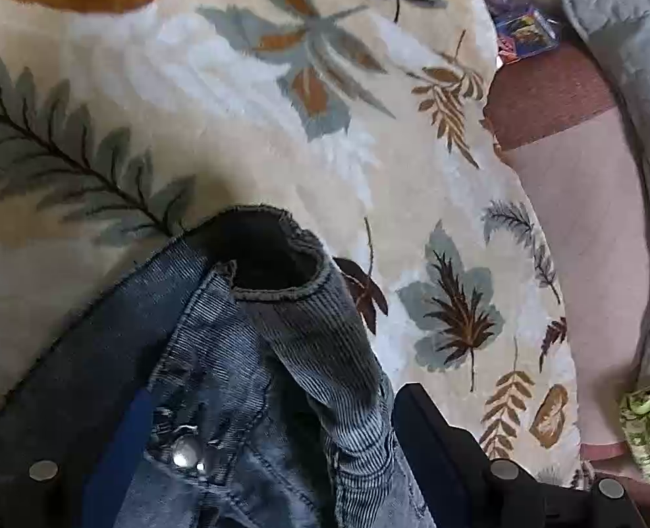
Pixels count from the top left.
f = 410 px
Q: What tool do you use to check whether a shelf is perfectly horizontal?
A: A spirit level
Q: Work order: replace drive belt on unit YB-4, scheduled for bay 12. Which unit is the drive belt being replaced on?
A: The drive belt is being replaced on unit YB-4.
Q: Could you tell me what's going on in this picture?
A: A blue-grey denim garment lies on a cream, leaf-patterned fabric, with dark gripper parts reaching in from the bottom edge.
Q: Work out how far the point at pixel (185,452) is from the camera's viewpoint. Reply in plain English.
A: The point at pixel (185,452) appears at a camera distance of 16 centimetres.
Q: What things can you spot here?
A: A denim garment, a cream leaf-print cloth, dark gripper parts, a colourful packet, a grey fabric and a bit of green material at the right edge.
